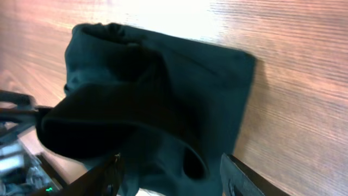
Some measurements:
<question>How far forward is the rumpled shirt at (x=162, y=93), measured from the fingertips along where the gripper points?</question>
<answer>0.108 m or so.</answer>
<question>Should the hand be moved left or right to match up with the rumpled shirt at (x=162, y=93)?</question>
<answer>My answer: left.</answer>
